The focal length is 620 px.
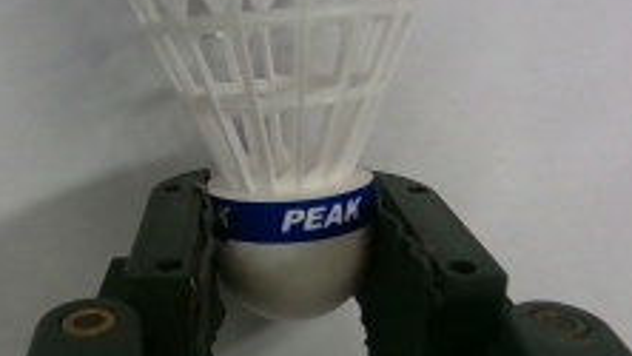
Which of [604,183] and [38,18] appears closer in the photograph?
[38,18]

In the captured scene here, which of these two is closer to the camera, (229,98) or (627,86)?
(229,98)

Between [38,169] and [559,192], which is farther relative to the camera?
[559,192]

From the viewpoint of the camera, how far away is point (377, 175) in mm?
95

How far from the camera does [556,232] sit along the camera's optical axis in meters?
0.131

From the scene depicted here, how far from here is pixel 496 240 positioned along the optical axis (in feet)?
0.420

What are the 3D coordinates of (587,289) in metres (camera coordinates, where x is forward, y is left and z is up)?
(0.133, -0.055, -0.023)

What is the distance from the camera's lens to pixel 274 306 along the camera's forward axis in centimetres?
8.3

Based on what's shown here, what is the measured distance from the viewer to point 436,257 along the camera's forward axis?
73 mm

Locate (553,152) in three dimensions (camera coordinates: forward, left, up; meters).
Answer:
(0.132, -0.047, 0.005)

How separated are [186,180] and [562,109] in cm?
8.2

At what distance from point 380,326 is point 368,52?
0.037m

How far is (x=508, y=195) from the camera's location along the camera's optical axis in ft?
0.422

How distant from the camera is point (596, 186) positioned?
13.4cm

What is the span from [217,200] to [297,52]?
0.073 feet

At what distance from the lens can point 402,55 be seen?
0.123 metres

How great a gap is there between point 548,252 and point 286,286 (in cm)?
7.1

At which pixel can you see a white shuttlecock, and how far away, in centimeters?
(274, 49), 7.0 centimeters
